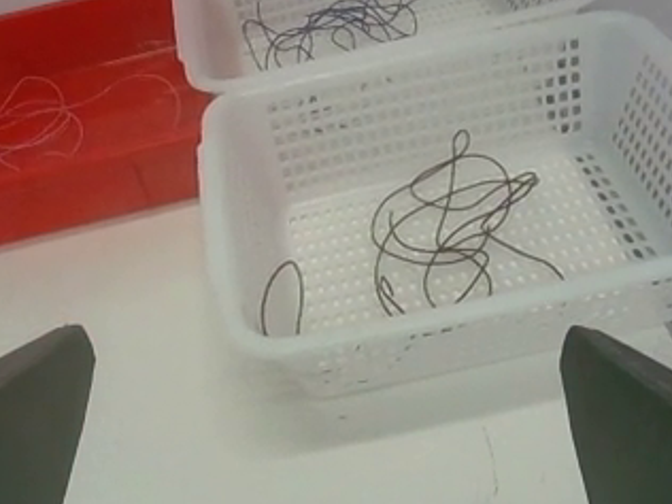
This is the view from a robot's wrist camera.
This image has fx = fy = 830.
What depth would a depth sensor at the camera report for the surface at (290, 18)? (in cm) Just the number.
87.7
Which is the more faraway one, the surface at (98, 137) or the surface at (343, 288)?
surface at (98, 137)
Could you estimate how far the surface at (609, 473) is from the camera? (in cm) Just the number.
12.1
